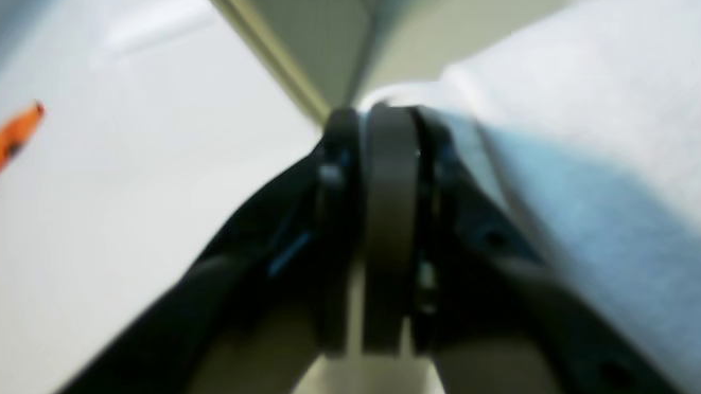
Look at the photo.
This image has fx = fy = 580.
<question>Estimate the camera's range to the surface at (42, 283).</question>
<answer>54.3 centimetres.</answer>
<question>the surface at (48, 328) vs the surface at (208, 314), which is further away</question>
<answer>The surface at (48, 328).</answer>
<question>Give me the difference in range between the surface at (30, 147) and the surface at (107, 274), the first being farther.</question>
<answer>27.7 centimetres.</answer>
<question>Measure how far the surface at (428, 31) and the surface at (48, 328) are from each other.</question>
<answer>39.3 centimetres.</answer>
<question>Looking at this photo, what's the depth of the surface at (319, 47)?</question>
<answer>41.2 centimetres.</answer>
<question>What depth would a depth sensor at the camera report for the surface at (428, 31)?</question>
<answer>44.0 centimetres.</answer>
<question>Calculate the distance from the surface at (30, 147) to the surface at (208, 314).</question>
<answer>80.2 centimetres.</answer>
